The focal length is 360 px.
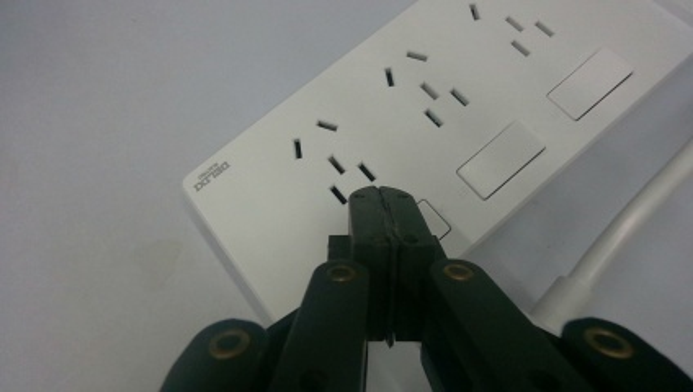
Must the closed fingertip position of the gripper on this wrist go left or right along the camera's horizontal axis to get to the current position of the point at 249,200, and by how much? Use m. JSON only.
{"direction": "left", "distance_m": 0.043}

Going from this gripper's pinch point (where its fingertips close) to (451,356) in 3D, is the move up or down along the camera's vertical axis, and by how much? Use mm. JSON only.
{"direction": "down", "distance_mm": 22}

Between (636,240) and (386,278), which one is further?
(636,240)

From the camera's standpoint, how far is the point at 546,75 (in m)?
0.129

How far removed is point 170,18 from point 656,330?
253 millimetres

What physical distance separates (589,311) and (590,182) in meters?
0.050

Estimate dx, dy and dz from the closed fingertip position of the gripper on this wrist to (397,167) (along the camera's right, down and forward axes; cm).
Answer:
(0.9, -1.6, 1.3)

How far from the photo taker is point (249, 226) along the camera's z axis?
12.4 centimetres

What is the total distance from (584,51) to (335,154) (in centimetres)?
10.0

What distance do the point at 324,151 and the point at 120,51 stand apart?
0.440 ft

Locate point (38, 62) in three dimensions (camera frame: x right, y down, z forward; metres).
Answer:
(-0.161, -0.069, 0.185)

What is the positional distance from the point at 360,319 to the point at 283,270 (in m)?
0.064

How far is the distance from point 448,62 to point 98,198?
0.530 ft

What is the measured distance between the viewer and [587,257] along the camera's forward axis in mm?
111

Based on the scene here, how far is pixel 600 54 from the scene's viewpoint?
5.10 inches

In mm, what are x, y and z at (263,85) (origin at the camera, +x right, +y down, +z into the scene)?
(-39, -52, 168)

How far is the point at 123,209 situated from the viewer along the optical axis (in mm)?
157

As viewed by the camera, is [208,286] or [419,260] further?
[208,286]

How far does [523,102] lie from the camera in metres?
0.127

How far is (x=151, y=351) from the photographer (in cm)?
13.9

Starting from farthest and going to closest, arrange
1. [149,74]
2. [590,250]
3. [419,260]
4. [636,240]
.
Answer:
[149,74], [636,240], [590,250], [419,260]

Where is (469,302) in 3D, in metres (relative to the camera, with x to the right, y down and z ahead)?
(0.022, 0.019, 0.062)

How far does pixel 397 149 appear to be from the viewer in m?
0.127

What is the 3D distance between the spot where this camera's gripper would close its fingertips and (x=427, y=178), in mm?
25

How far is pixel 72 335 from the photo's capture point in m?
0.144

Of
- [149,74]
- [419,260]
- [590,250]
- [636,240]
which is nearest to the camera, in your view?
[419,260]
